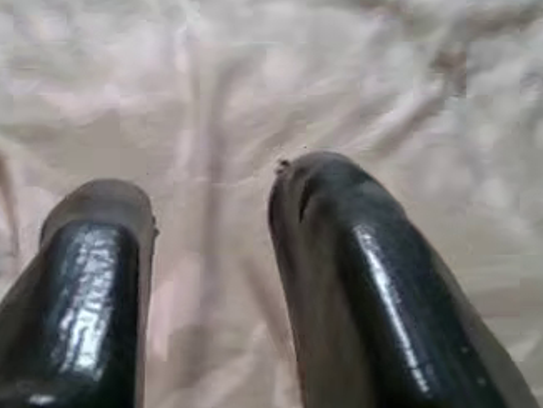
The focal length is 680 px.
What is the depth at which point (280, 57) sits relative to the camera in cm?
41.1

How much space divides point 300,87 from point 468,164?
4.02 inches

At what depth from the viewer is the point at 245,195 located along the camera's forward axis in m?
0.326

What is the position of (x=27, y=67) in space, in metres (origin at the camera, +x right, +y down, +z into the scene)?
(-0.143, -0.080, 0.387)

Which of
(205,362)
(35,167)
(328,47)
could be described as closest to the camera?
(205,362)

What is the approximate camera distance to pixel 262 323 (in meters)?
0.274

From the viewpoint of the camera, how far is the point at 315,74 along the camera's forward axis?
402mm

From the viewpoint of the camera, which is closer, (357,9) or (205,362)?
(205,362)

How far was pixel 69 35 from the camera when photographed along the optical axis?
0.414 metres

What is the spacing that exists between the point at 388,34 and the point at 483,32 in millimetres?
59

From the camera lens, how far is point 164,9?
1.452ft

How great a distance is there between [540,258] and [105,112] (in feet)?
0.748

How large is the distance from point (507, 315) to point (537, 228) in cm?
5.6

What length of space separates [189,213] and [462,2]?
26.0 centimetres

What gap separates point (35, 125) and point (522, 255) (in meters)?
0.249

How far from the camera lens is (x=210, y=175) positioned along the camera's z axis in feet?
1.096

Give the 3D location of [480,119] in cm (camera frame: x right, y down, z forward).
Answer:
(11.1, -4.5, 38.1)

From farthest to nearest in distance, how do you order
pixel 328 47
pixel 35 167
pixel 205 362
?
1. pixel 328 47
2. pixel 35 167
3. pixel 205 362

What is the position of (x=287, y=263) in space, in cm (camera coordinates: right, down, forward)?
(0.2, 0.9, 10.1)

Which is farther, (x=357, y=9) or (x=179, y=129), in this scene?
(x=357, y=9)

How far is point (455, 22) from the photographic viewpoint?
44.9cm

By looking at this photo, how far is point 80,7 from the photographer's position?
438 millimetres
